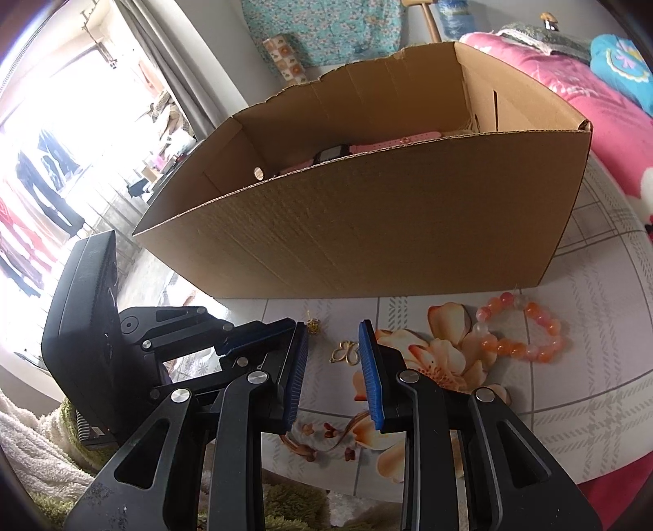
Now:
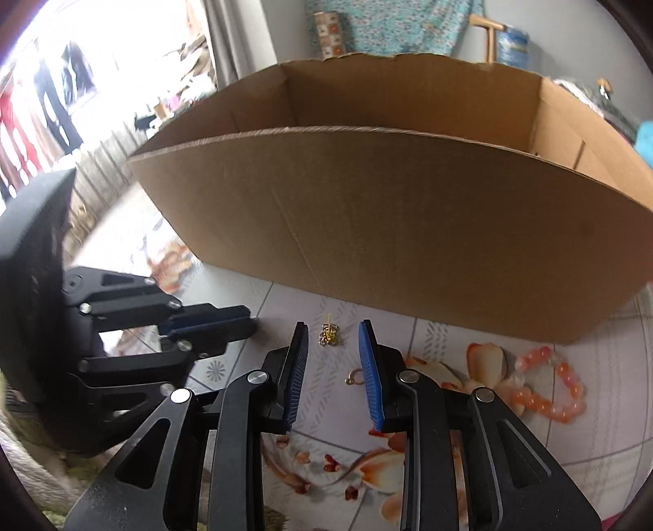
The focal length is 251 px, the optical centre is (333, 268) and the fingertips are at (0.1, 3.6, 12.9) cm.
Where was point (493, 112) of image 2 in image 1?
[422, 91]
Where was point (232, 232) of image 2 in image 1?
[222, 269]
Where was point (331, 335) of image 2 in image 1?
[314, 327]
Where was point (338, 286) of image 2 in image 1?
[312, 289]
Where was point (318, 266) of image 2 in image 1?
[285, 277]
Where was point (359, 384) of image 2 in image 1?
[340, 361]
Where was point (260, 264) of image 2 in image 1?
[253, 288]
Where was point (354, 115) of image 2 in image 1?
[310, 134]
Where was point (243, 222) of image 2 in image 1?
[224, 261]
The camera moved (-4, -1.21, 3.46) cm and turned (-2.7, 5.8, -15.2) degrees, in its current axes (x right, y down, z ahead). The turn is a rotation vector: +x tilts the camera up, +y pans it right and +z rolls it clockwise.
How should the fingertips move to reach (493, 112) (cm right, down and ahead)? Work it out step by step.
Same point in image 1: (422, 91)
Lens distortion: too large to triangulate
Depth: about 18.2 cm
Right of the camera: about 16.5 cm
Down from the camera: about -16.1 cm
Offset = (right, down, depth) - fingertips = (16.5, -16.1, 18.2) - (0.1, 3.6, 12.9) = (16.4, -19.7, 5.3) cm
Between the fingers? no
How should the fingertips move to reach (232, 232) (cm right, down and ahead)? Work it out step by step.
Same point in image 1: (222, 269)
Lens distortion: too large to triangulate
Depth: about 13.0 cm
Right of the camera: about -5.6 cm
Down from the camera: about -2.0 cm
Offset = (right, down, depth) - fingertips = (-5.6, -2.0, 13.0) - (0.1, 3.6, 12.9) = (-5.7, -5.6, 0.1) cm
Between the fingers? no
